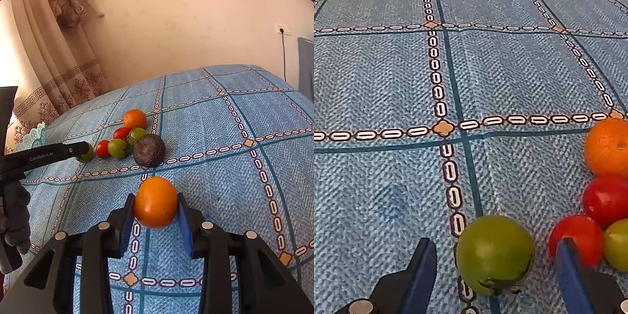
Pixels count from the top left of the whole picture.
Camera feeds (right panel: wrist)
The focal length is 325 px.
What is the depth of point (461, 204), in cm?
16.6
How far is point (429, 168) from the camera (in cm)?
17.6
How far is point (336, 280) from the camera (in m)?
0.127
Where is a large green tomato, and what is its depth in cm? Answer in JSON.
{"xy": [496, 261], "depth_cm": 11.8}
